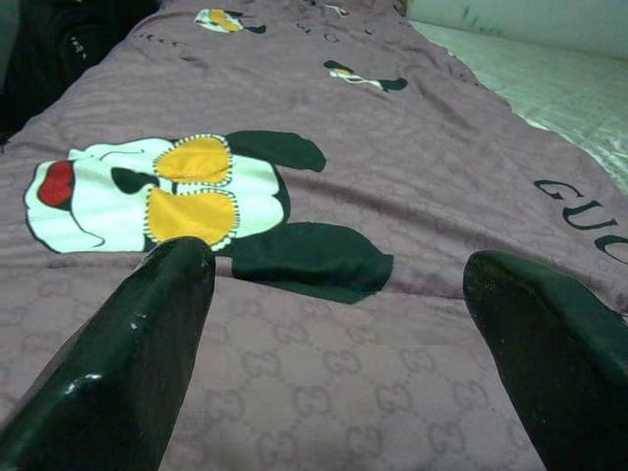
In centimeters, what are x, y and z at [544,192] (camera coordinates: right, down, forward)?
(22.8, -4.1, 39.9)

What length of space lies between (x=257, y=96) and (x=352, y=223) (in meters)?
0.277

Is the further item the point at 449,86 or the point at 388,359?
the point at 449,86

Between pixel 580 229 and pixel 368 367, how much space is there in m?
0.285

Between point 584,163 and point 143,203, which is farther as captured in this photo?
point 584,163

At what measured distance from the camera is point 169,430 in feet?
0.248

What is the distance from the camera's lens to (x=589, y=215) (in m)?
0.377

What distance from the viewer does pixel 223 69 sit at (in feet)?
1.832

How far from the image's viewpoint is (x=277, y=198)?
31.4 cm

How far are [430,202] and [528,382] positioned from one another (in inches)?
11.43

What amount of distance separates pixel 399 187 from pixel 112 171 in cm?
24.1

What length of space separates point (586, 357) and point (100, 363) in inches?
2.82

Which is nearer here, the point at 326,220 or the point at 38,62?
the point at 326,220

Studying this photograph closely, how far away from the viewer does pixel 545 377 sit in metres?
0.070

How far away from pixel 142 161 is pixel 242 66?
1.033 ft

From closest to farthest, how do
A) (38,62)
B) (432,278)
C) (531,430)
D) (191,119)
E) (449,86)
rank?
(531,430)
(432,278)
(191,119)
(449,86)
(38,62)

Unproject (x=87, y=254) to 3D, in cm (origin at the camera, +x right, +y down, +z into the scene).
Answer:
(-13.5, 1.3, 23.6)

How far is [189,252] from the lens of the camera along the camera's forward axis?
0.296ft

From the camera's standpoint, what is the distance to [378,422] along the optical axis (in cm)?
16.7

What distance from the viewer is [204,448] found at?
156 mm

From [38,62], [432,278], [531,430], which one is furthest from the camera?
[38,62]

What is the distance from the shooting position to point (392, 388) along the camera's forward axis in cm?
17.8

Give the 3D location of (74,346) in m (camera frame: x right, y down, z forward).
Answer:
(-0.036, 0.017, 0.060)
